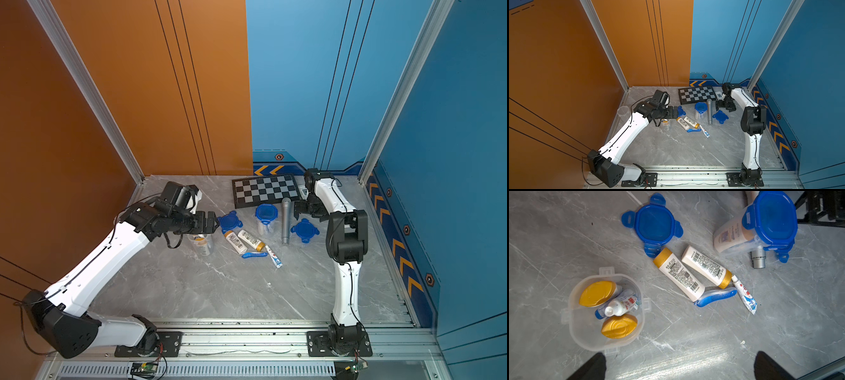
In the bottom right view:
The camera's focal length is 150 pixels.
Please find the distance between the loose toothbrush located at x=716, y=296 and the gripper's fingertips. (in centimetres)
The distance separating the loose toothbrush located at x=716, y=296 from the fingertips is 25.9 cm.

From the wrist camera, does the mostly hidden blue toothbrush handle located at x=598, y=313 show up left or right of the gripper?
The lateral correction needed for the mostly hidden blue toothbrush handle located at x=598, y=313 is to the left.

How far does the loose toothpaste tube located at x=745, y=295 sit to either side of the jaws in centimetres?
The side offset from the fingertips to the loose toothpaste tube located at x=745, y=295 works out to 15.5 cm to the right.

